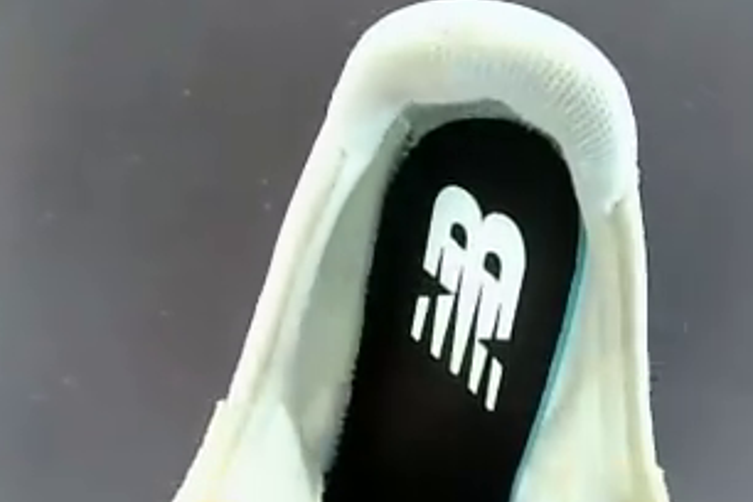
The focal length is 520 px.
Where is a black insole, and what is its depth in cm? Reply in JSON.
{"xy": [481, 212], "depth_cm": 13.5}
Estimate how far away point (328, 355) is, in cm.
14.7
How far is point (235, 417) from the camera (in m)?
0.109
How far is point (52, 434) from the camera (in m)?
0.204
